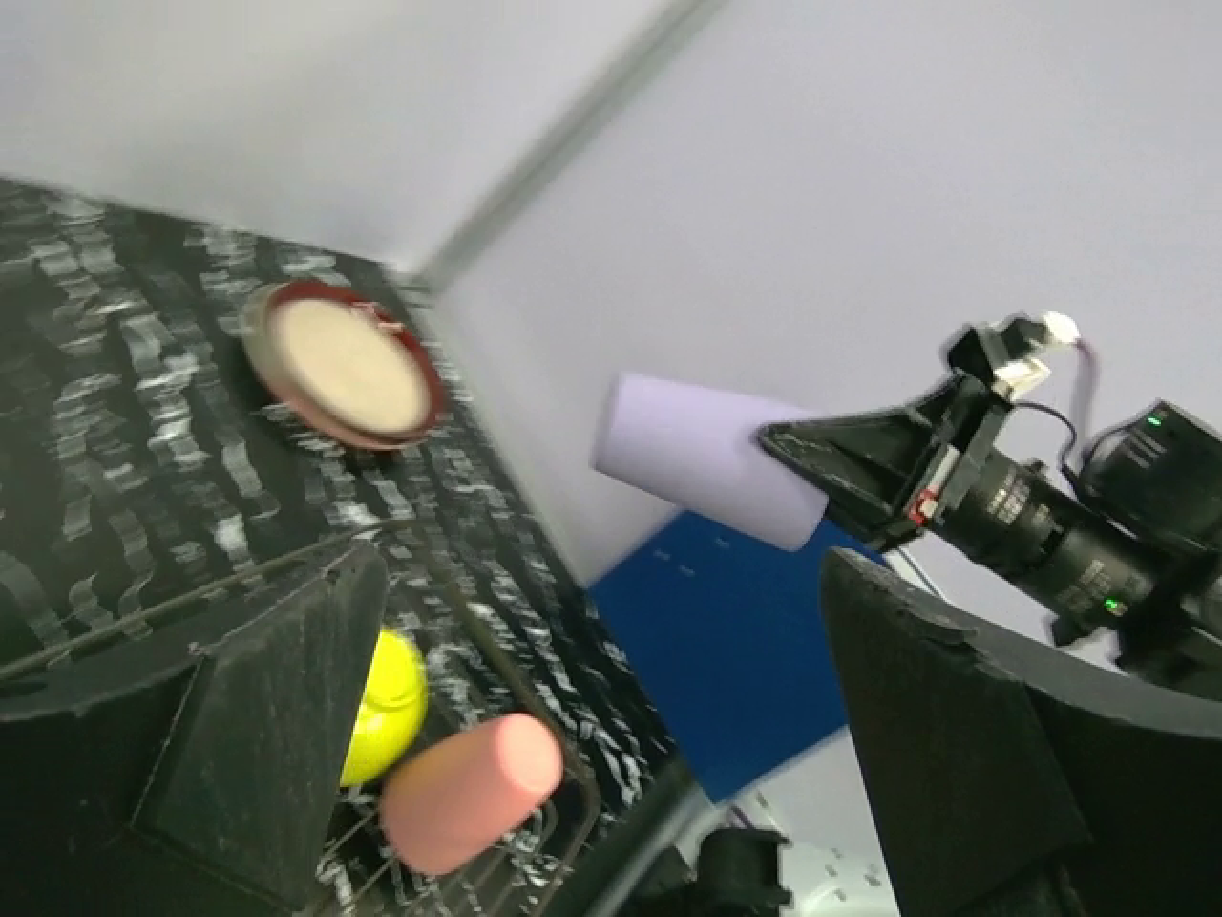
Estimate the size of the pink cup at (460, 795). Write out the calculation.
Real size ≈ 12.4 cm
Opposite edges: (392, 843), (550, 733)
Size in the image = √((550 - 392)² + (843 - 733)²) = 193 px
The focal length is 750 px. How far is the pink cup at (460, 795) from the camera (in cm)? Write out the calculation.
Depth = focal length × real size / size in the image = 750 × 12.4 / 193 = 48.2 cm
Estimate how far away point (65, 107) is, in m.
0.570
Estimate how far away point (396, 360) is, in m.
0.822
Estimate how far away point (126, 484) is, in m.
0.514
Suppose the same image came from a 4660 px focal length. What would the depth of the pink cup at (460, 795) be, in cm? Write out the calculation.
Depth = focal length × real size / size in the image = 4660 × 12.4 / 193 = 299.4 cm
